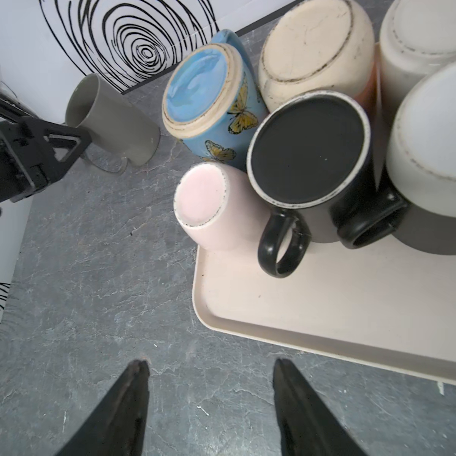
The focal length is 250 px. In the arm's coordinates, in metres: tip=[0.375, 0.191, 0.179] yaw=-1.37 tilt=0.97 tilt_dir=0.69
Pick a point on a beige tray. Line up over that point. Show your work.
Beige tray: at (368, 308)
Spot straight below the gripper: (309, 345)
Error right in the image ≈ 0.047 m
Error up in the image ≈ 0.027 m
Image right, in the arm's axes = (cos(yaw), sin(yaw)) = (cos(-1.37), sin(-1.37)) = (0.199, -0.980)
Image up, in the arm's axes = (-sin(yaw), cos(yaw)) = (0.980, 0.199)
Move = error right · image right + error up · image up = 0.047 · (0.199, -0.980) + 0.027 · (0.980, 0.199) = (0.036, -0.041) m
New position = tip + move = (0.375, 0.191) + (0.036, -0.041) = (0.411, 0.150) m
Distance to move = √(0.036² + (-0.041)²) = 0.055 m
Lined up before moving (within 0.02 m)? 0.055 ≥ 0.02, so no
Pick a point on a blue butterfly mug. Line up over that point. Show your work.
Blue butterfly mug: at (209, 91)
Spot straight below the gripper: (309, 345)
Error right in the image ≈ -0.027 m
Error up in the image ≈ 0.180 m
Image right, in the arm's axes = (cos(yaw), sin(yaw)) = (cos(-1.37), sin(-1.37)) = (0.199, -0.980)
Image up, in the arm's axes = (-sin(yaw), cos(yaw)) = (0.980, 0.199)
Move = error right · image right + error up · image up = -0.027 · (0.199, -0.980) + 0.180 · (0.980, 0.199) = (0.171, 0.062) m
New position = tip + move = (0.375, 0.191) + (0.171, 0.062) = (0.546, 0.253) m
Distance to move = √(0.171² + 0.062²) = 0.182 m
Lined up before moving (within 0.02 m)? 0.182 ≥ 0.02, so no
